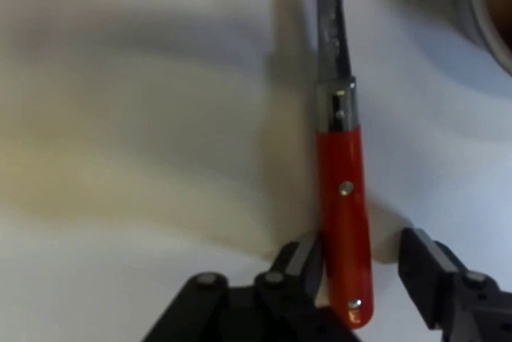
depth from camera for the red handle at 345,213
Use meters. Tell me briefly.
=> From where the picture was taken, the red handle at 345,213 is about 0.145 meters away.
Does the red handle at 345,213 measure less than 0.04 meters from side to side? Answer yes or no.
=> Yes
